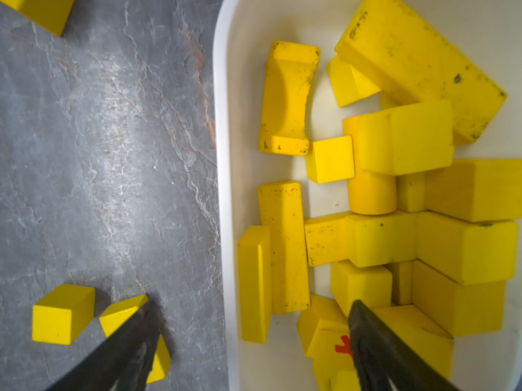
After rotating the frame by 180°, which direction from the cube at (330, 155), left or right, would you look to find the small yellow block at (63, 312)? Right.
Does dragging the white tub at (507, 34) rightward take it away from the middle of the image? Yes.
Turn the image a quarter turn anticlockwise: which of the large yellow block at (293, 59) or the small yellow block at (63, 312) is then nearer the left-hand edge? The large yellow block.
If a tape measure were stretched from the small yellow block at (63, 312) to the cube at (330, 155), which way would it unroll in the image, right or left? Right.
